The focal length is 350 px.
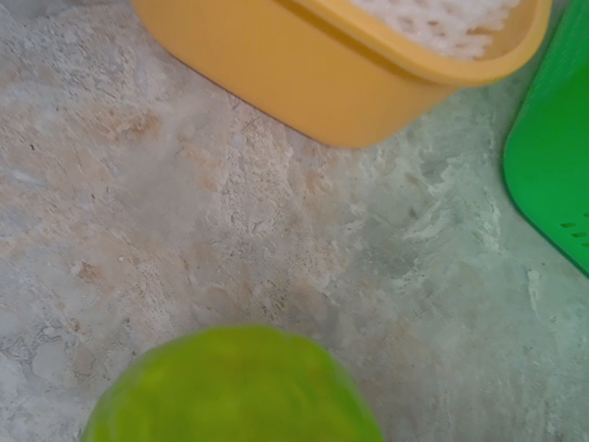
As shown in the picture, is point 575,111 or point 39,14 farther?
point 575,111

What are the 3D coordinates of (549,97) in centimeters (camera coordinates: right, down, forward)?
(11.7, -5.2, 20.0)

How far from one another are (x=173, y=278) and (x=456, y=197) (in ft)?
0.52

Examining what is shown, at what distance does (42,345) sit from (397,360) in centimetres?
14.9

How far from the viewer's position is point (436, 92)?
136 mm

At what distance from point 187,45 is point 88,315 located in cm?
10.7

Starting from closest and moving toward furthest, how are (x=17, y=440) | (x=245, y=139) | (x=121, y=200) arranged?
(x=17, y=440)
(x=121, y=200)
(x=245, y=139)

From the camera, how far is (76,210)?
0.409 ft

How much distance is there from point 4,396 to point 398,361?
0.526 feet

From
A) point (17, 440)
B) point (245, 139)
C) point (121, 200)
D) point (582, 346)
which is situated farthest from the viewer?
point (582, 346)

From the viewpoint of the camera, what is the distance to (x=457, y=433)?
168 mm

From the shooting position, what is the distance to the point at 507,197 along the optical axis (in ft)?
0.74

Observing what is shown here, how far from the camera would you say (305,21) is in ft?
0.39

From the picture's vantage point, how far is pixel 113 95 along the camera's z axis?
0.14 m

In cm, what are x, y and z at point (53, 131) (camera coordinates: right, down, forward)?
(-9.7, -3.4, 13.0)

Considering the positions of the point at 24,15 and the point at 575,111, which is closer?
the point at 24,15

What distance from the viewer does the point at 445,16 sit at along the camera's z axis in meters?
0.14

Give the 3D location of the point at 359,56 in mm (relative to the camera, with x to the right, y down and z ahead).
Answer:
(19, -48, 124)

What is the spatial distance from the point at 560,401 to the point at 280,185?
180 millimetres

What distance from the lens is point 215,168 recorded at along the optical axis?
155 millimetres

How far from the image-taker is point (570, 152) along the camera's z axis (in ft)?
0.61

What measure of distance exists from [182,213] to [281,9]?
0.07 metres

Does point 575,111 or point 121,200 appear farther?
point 575,111
